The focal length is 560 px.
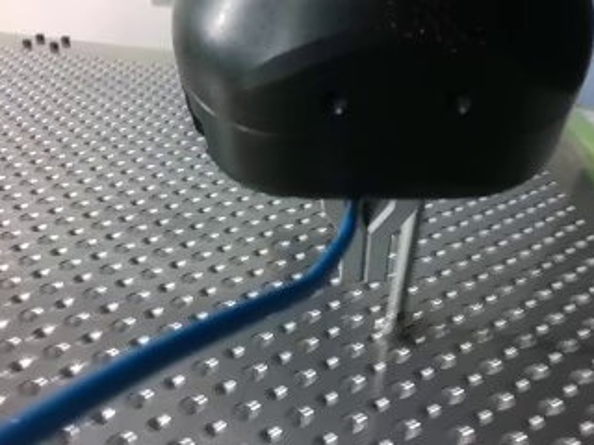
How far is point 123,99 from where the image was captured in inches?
19.99

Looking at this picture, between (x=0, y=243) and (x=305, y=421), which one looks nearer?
(x=305, y=421)

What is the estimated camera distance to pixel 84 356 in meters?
0.230

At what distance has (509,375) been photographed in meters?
0.236

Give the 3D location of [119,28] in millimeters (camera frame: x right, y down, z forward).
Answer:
(-323, -354, 1063)

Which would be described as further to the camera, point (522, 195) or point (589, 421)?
point (522, 195)

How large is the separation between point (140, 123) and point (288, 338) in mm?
278

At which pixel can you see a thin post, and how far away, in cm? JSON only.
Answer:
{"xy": [400, 282], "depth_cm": 24.5}

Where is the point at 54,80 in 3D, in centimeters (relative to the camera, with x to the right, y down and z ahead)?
(-22.3, -13.1, 53.7)

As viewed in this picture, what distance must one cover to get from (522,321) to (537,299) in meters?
0.024

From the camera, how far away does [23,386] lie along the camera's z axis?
0.215 meters

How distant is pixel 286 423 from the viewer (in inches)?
8.13

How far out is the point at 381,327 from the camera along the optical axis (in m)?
0.258

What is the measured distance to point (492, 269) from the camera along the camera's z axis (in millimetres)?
311

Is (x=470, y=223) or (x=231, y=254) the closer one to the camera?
(x=231, y=254)

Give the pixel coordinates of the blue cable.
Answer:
(201,334)

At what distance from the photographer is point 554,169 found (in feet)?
1.464

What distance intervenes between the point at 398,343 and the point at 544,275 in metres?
0.112

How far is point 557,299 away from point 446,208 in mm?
102
